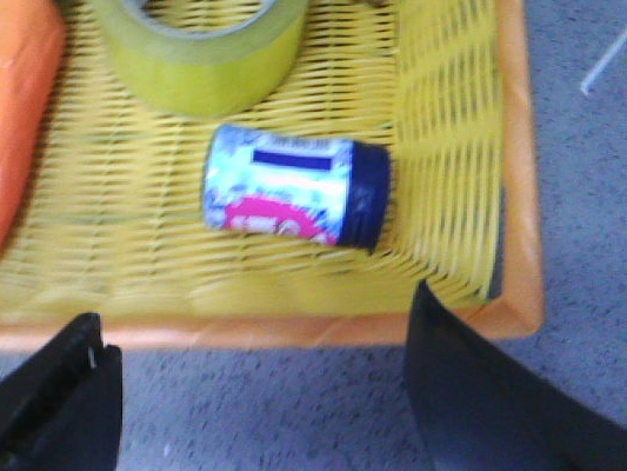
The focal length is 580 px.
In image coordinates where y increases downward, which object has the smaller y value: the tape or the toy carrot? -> The tape.
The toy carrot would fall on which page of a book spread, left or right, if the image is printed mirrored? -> Right.
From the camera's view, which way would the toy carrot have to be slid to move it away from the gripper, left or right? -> Left.
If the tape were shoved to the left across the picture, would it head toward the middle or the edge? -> The edge.
